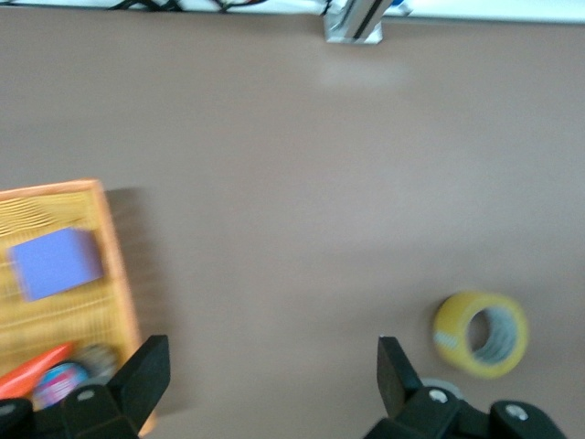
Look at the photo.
what's the side-to-side gap from the fingers to the yellow tray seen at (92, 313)
23.5 centimetres to the left.

Robot, how far forward along the approach axis is the yellow tray from your fingertips?
25.5 centimetres.

